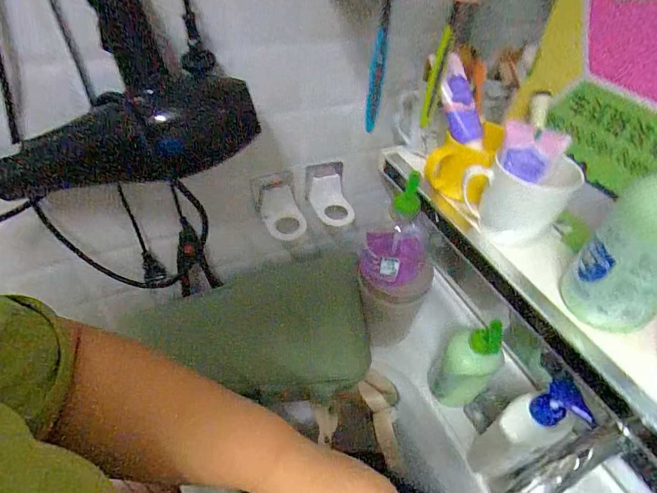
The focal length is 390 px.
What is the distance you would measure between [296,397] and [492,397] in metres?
0.28

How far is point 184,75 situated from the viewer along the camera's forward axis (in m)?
0.37

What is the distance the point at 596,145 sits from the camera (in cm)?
35.9

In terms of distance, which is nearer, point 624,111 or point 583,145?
point 624,111

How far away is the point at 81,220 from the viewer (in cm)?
43.9

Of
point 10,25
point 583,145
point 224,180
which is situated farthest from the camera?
point 224,180

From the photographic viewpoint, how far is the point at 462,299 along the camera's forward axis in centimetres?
62.0

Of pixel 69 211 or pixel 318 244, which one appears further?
pixel 318 244

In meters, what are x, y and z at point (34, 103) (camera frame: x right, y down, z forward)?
(-0.266, -0.129, 0.350)

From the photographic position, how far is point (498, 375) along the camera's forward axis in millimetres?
544

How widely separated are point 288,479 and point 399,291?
317 millimetres

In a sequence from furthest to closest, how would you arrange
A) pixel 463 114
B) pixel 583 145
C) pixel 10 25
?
pixel 463 114
pixel 583 145
pixel 10 25

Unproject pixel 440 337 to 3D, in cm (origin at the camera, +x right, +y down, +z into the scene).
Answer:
(18.0, 14.6, 61.9)

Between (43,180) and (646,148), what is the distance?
0.53m

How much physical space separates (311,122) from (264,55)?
167 mm

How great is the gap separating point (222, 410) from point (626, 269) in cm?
32.7

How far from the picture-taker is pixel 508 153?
1.164 ft

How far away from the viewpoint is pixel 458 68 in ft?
1.40

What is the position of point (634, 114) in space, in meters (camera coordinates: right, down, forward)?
(0.253, -0.109, 0.320)

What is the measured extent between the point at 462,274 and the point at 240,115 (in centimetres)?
41.9

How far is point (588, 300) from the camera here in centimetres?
32.4

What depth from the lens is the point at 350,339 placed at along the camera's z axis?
581 millimetres

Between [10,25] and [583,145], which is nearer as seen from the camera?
[10,25]
